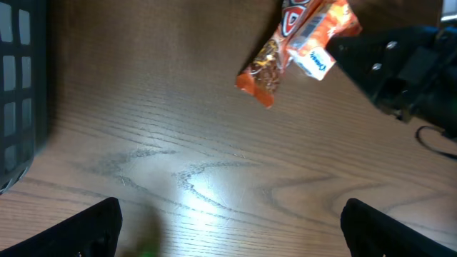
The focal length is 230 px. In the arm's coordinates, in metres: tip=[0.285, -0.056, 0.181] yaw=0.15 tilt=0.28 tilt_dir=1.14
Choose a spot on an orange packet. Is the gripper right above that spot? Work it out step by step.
Orange packet: pixel (332, 21)
Spot straight below the gripper: (204, 122)
Gap right in the picture: about 0.127 m
Gap up in the picture: about 0.110 m
Picture right, in the arm's axes = (cos(yaw), sin(yaw)) = (cos(0.15), sin(0.15)) = (0.989, 0.149)
Picture up, in the arm's axes = (-sin(yaw), cos(yaw)) = (-0.149, 0.989)
Move = gap right * picture right + gap up * picture up = 0.127 * (0.989, 0.149) + 0.110 * (-0.149, 0.989) = (0.109, 0.128) m
New position = tip + move = (0.285, -0.056) + (0.109, 0.128) = (0.394, 0.072) m
Length of the move = sqrt(0.109^2 + 0.128^2) = 0.168 m
Lined up (within 0.02 m)? 0.168 >= 0.02, so no
